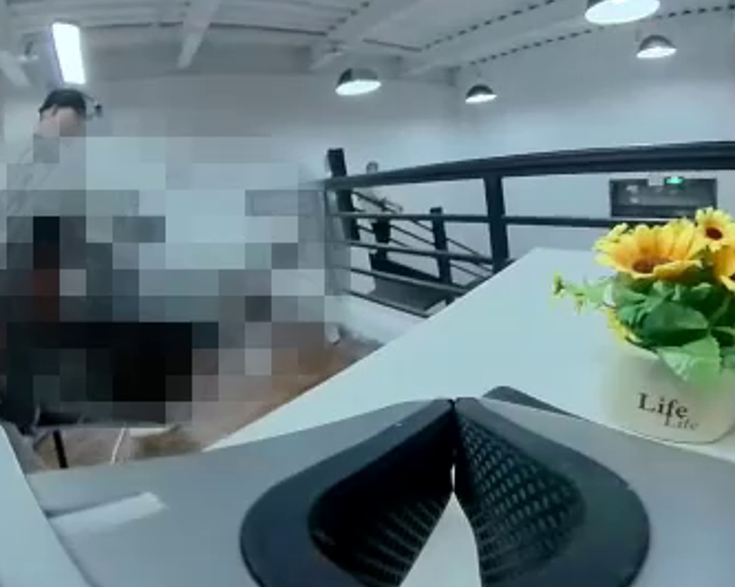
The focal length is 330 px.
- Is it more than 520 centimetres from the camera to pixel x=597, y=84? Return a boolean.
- False
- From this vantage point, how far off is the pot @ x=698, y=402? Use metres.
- It's 0.161 metres away.
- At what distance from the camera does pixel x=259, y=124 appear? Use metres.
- It's roughly 3.544 metres from the lens.
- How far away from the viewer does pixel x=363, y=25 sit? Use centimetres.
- The camera is 285.0 centimetres from pixel x=363, y=25.
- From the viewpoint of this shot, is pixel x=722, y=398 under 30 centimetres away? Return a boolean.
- True
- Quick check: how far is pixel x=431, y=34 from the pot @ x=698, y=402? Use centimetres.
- Straight line: 485.7 centimetres.
